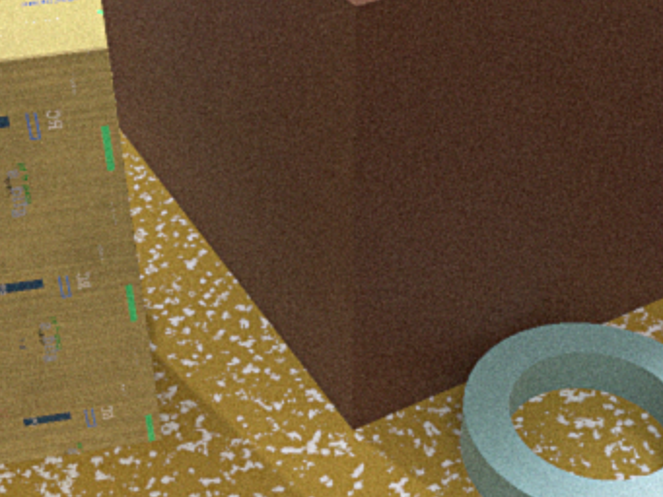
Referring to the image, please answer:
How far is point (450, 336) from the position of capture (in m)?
0.552

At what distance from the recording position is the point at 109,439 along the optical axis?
54.3cm

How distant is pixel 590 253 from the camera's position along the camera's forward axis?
1.872 ft

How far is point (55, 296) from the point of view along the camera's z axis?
483mm

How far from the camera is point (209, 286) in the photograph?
2.081ft

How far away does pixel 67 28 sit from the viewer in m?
0.428

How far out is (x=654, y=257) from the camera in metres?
0.600
